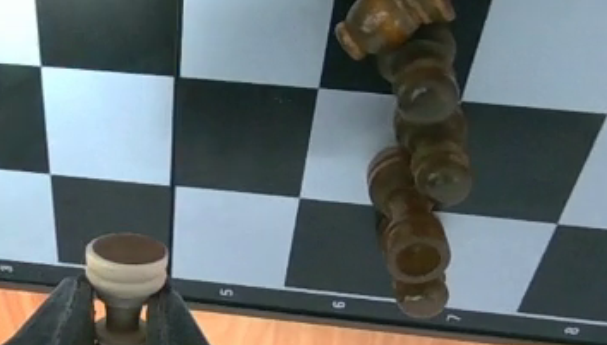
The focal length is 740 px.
[request] Check: the board at (115,7) nearer than 6.7 centimeters to camera?
[reply] No
[request] Of pixel (405,337) and pixel (467,230), which one is farther from the camera?
[reply] Pixel (405,337)
[request] checking depth order, pixel (261,333) or pixel (139,162) nearer the camera?
[reply] Pixel (139,162)
[request] Please report the distance between the lens and pixel (7,302). Use centimeters. Round it.
[reply] 23 centimeters
[request] What is the distance between the camera and pixel (573,316)? Use centimeters. Round it.
[reply] 22 centimeters
